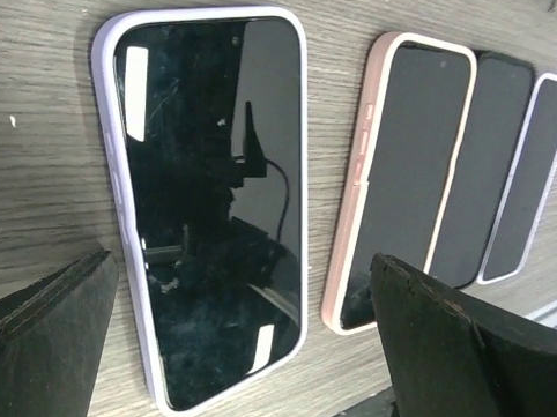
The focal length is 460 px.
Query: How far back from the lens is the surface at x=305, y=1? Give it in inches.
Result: 6.8 in.
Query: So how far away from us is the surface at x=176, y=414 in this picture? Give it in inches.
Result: 6.9 in.
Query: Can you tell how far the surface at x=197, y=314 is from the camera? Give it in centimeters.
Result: 16.9 cm.
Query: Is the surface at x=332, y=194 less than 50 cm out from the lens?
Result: Yes.
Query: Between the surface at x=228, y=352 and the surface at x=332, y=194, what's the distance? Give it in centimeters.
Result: 8.6 cm.
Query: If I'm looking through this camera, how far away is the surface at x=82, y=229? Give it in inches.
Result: 5.6 in.
